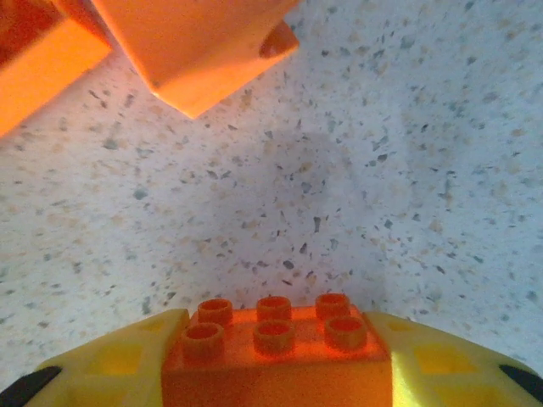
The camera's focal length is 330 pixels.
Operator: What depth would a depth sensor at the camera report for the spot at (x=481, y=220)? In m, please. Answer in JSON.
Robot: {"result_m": 0.102}
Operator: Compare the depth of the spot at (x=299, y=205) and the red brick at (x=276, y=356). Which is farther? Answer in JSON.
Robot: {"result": "spot at (x=299, y=205)"}
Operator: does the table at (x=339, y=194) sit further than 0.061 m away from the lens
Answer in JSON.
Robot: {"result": true}
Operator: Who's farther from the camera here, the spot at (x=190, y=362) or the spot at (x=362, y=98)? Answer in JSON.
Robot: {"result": "spot at (x=362, y=98)"}
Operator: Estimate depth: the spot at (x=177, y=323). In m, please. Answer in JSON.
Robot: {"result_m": 0.082}
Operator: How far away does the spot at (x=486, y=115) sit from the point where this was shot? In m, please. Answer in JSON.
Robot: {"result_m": 0.098}
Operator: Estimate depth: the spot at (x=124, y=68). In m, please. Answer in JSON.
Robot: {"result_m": 0.098}
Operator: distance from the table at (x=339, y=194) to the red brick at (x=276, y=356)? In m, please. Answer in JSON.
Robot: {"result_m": 0.051}
